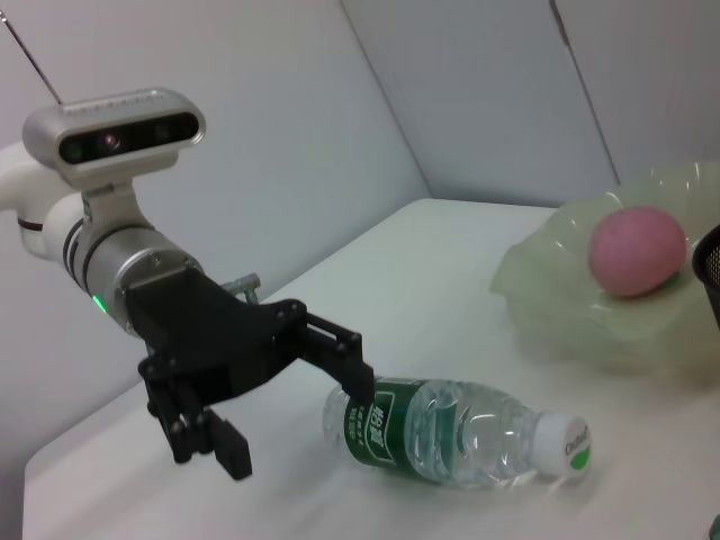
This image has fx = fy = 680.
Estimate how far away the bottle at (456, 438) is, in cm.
39.2
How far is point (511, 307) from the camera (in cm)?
47.2
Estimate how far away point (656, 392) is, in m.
0.410
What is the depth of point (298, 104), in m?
0.876
